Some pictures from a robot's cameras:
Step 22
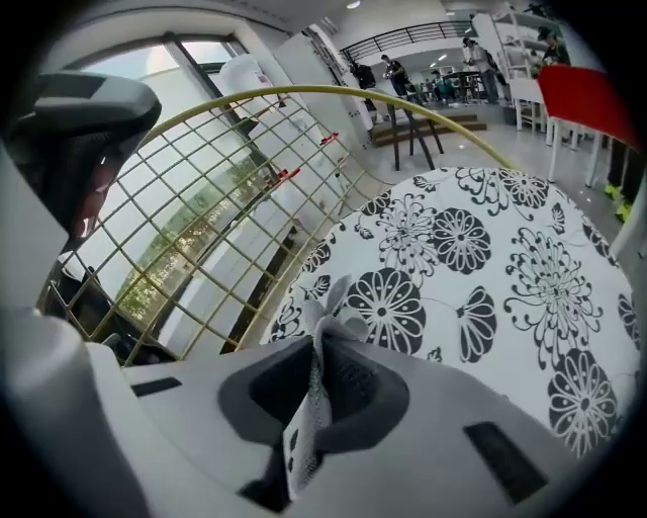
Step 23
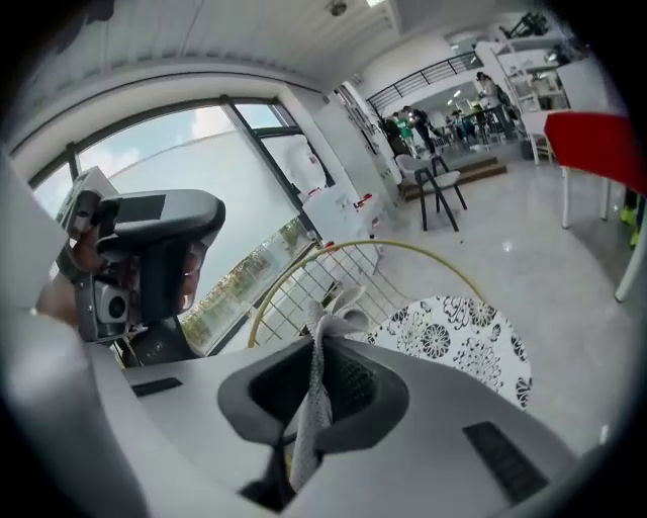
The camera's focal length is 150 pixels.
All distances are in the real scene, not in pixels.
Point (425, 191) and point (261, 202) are sixty-two inches apart.
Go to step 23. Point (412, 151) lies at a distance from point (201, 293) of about two hundred twenty-six inches.
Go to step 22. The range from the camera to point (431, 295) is five inches.
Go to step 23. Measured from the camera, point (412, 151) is one hundred forty inches away.
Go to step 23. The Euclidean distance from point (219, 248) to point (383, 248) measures sixty-three inches.
